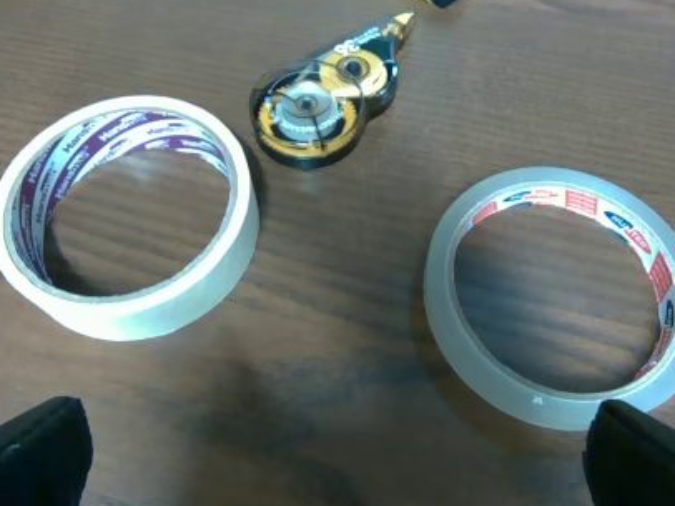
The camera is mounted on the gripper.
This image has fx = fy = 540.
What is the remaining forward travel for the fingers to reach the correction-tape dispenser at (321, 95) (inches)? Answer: 6.1 inches
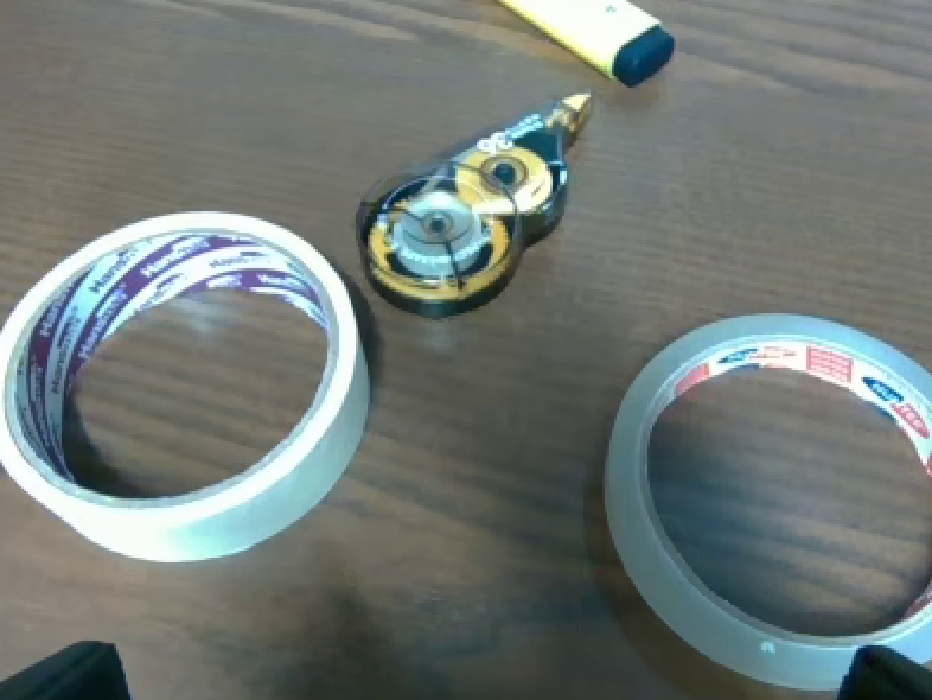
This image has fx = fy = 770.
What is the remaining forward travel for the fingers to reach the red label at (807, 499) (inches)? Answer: 3.6 inches
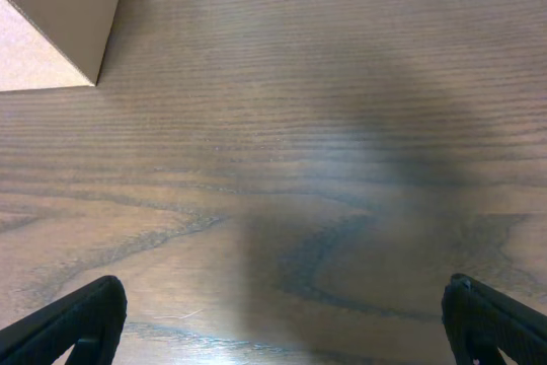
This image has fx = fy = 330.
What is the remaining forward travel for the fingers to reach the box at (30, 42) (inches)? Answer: 5.5 inches
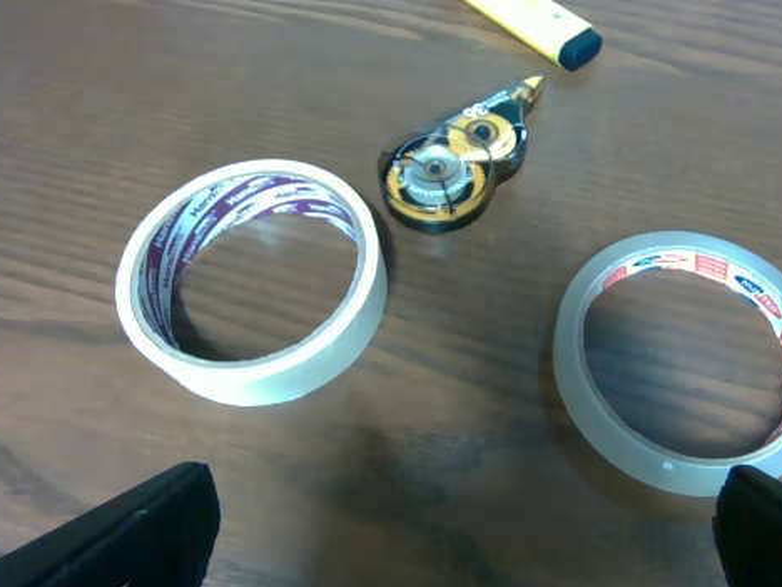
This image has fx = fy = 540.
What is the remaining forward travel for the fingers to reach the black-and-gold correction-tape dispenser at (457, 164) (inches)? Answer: 6.0 inches
